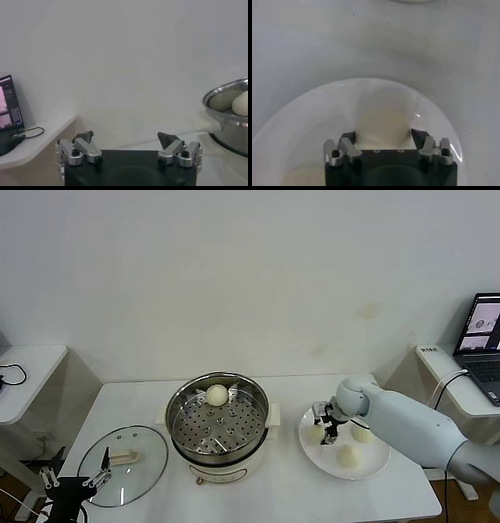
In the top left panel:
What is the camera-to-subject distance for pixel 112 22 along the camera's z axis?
0.67 meters

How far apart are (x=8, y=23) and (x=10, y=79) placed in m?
0.25

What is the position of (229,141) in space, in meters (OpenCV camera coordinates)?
(0.194, 0.089, 0.309)

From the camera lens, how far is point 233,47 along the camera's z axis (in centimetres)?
61.7

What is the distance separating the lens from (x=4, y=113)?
76.3cm

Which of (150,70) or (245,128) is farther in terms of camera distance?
(150,70)

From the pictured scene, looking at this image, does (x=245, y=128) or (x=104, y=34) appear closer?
(x=245, y=128)

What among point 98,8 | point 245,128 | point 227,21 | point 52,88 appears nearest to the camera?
point 245,128

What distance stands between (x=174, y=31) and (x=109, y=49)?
0.27m

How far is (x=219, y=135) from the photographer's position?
33.0 cm

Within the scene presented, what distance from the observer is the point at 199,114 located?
1.255 feet

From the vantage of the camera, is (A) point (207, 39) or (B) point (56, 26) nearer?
(A) point (207, 39)

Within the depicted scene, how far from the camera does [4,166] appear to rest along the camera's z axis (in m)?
0.43

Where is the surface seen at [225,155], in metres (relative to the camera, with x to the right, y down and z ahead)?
(0.201, 0.125, 0.331)

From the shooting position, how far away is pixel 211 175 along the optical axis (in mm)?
459

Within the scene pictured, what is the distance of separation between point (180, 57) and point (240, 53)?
8.25 inches

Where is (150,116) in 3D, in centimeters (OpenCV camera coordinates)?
(11.3, 9.7, 70.8)

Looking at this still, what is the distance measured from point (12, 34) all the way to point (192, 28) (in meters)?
0.78

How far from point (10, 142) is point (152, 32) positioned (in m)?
0.64

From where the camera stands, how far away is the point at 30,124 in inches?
31.30

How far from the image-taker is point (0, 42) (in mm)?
761

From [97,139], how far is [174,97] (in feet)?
1.28

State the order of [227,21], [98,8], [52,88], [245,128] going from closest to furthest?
1. [245,128]
2. [227,21]
3. [98,8]
4. [52,88]
